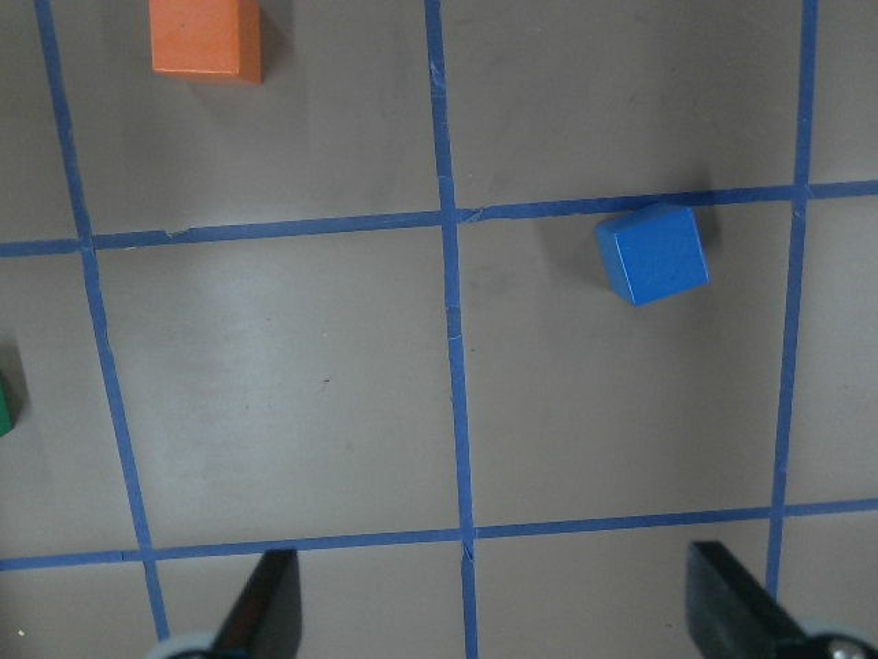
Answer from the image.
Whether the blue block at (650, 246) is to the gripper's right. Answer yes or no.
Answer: Yes
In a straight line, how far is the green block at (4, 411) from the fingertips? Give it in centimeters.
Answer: 43.4
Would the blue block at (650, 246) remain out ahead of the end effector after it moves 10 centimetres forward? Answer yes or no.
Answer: Yes
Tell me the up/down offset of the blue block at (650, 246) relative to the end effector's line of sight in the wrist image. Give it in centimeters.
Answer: up 8.8
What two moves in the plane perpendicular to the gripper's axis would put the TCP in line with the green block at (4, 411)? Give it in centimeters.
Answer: left 32.3 / down 2.6
